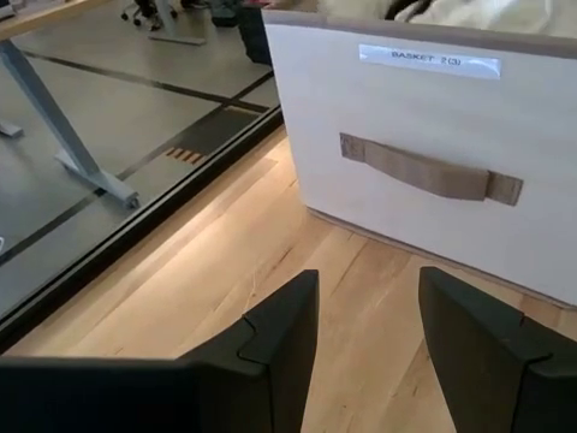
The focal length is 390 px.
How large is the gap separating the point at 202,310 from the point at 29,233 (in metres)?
1.990

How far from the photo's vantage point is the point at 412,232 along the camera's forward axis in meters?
0.358

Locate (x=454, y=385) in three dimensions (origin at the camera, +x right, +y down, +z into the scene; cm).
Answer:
(3.5, 3.6, 7.9)

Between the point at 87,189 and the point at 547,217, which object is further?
the point at 87,189

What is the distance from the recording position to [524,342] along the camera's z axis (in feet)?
0.196

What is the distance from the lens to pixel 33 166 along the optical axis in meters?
2.491

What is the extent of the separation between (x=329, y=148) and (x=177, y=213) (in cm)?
22.5

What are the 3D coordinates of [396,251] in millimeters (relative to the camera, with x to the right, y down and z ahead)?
(106, 35, 373)

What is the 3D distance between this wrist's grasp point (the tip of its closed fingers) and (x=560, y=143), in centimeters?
19.6

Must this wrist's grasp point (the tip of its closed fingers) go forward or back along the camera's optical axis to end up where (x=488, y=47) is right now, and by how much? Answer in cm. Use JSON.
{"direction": "forward", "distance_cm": 10.4}

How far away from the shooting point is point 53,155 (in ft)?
8.380

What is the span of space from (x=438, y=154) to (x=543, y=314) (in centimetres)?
15.8

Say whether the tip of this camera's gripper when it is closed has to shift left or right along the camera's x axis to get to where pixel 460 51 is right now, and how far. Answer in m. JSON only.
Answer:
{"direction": "right", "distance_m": 0.081}

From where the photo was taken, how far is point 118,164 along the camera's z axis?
2.363 metres

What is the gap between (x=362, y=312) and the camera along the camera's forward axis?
13.10 inches

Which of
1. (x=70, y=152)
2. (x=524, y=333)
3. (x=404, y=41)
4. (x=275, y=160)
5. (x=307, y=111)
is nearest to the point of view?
(x=524, y=333)

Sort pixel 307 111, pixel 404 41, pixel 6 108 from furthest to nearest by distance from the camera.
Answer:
pixel 6 108
pixel 307 111
pixel 404 41

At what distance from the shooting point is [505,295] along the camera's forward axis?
31.3 cm

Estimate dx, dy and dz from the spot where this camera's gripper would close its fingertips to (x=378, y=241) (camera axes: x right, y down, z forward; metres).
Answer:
(0.069, 0.005, 0.280)

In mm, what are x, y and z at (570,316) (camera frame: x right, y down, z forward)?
(226, 81, 288)

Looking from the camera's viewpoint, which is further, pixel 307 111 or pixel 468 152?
pixel 307 111

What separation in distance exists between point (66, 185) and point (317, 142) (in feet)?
7.472

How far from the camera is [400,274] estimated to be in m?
0.352

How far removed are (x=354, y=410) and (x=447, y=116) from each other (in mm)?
220

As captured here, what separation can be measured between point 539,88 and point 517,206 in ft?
0.307

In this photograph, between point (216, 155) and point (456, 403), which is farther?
point (216, 155)

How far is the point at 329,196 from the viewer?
393 millimetres
